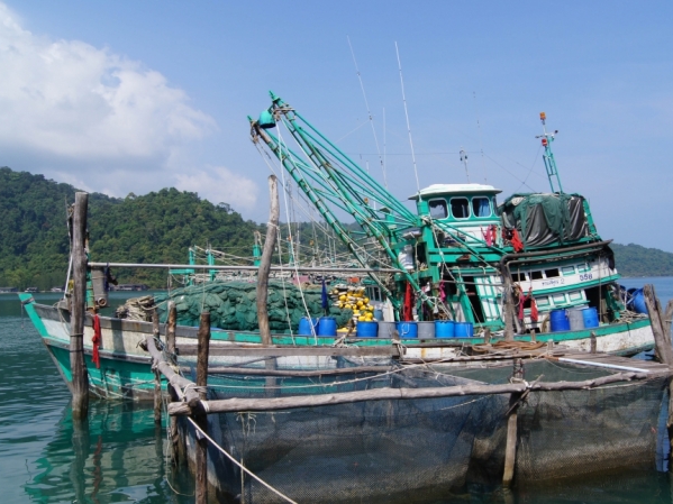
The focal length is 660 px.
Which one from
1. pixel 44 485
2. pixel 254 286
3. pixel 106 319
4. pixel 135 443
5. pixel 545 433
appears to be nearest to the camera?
pixel 545 433

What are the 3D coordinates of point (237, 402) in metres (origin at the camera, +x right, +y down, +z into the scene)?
(-1.06, 1.62, 7.13)

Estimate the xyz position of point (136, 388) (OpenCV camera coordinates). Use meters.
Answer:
(-5.01, 3.44, 16.73)

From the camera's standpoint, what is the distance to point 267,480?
7691 mm

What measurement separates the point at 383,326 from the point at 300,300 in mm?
3690

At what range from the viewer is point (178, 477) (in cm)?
1112

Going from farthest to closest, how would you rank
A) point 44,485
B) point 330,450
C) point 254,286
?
point 254,286, point 44,485, point 330,450

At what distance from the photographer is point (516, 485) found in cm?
964

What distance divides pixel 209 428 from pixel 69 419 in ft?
34.1

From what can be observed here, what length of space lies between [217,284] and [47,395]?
6243mm

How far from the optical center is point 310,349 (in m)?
12.8

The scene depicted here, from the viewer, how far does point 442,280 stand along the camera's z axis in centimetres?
1813

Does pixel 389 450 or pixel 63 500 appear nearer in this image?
pixel 389 450

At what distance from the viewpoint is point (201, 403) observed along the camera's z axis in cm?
701

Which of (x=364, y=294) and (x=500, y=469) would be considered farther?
(x=364, y=294)

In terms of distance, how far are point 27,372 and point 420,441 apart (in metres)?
21.1

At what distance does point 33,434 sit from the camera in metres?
14.9

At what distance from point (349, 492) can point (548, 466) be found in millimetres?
3413

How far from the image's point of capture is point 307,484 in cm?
780

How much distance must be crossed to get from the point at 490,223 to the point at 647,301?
8.22 m

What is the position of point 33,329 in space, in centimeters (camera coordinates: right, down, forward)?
(-2008, 514, 4447)

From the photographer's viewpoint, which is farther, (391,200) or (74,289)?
(391,200)

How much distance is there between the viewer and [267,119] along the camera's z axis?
18263 mm
